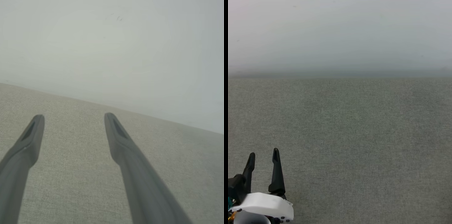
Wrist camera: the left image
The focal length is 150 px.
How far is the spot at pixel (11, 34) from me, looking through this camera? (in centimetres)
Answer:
approx. 48 cm
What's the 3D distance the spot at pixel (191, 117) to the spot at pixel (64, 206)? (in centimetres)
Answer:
approx. 72 cm
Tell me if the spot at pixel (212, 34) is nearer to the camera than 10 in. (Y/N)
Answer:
N
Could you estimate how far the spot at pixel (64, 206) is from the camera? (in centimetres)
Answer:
approx. 20 cm
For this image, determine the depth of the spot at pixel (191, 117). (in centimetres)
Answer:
approx. 77 cm
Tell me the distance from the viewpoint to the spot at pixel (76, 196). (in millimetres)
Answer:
approx. 215 mm
